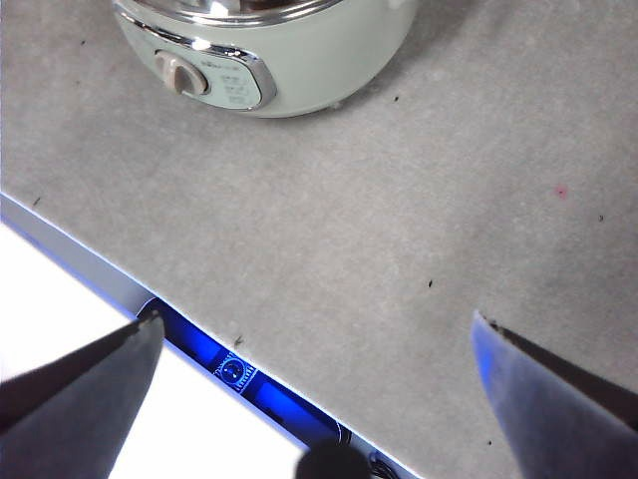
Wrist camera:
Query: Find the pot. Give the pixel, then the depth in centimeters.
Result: (290, 70), 31.7 cm
